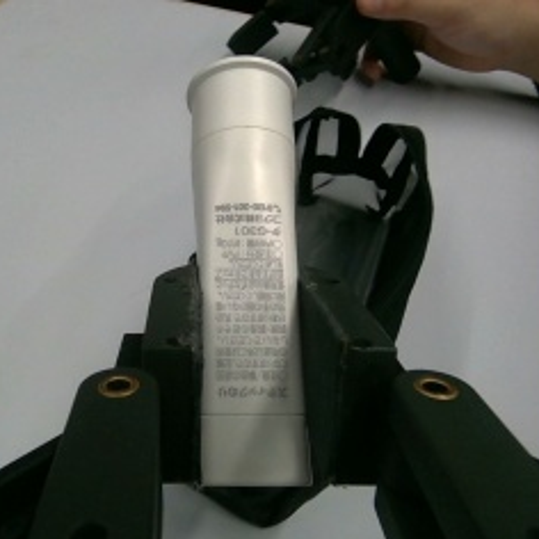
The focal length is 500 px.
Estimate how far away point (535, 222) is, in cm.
30.6
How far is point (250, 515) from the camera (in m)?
0.188
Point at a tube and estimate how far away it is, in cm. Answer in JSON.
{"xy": [247, 272], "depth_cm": 9.7}
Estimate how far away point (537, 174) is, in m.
0.336
